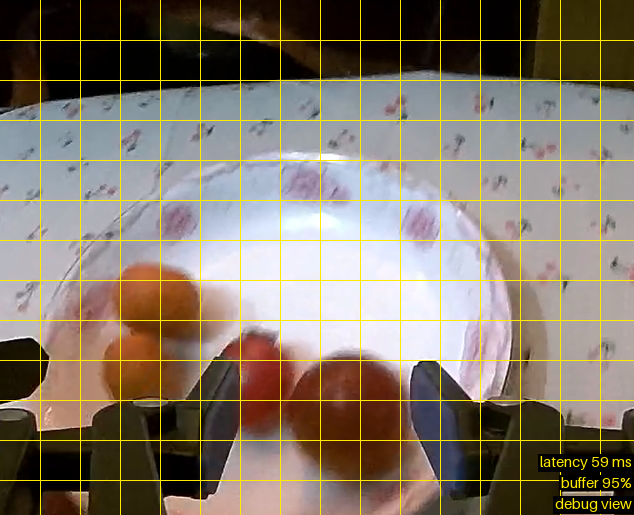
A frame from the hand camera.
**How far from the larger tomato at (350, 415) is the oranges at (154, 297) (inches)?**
3.6 in

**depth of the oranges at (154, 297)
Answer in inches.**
9.4 in

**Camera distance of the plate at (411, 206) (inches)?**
10.4 in

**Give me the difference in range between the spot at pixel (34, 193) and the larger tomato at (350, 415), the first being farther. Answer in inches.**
6.3 in

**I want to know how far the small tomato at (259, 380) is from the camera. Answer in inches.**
8.8 in

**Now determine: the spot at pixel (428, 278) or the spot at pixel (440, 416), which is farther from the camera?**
the spot at pixel (428, 278)

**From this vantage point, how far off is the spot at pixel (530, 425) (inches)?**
3.5 in

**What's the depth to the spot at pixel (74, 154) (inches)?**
14.6 in

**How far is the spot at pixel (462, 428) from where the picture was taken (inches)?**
3.9 in

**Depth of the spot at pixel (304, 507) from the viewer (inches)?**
8.3 in

